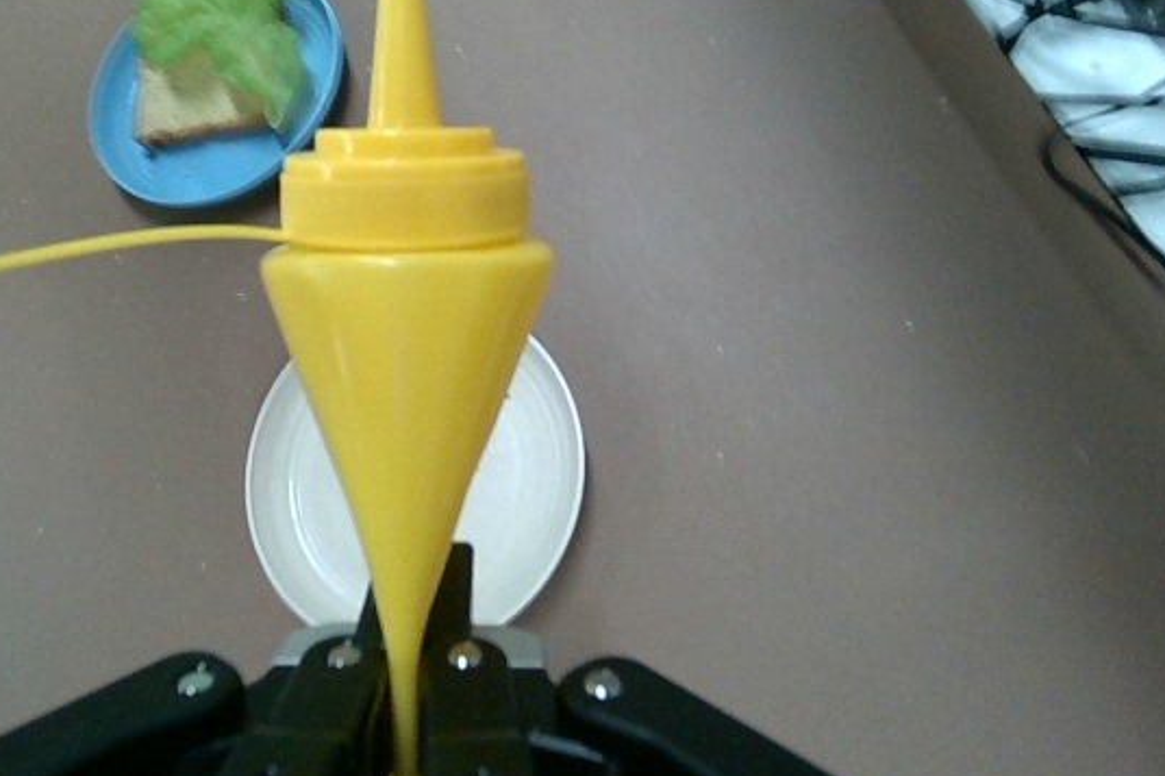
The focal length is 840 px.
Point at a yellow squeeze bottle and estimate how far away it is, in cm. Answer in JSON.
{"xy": [405, 283], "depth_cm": 11.3}
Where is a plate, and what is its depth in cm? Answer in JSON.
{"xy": [531, 474], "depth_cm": 46.2}
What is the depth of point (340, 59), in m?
0.558
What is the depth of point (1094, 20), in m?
0.466
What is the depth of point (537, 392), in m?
0.471
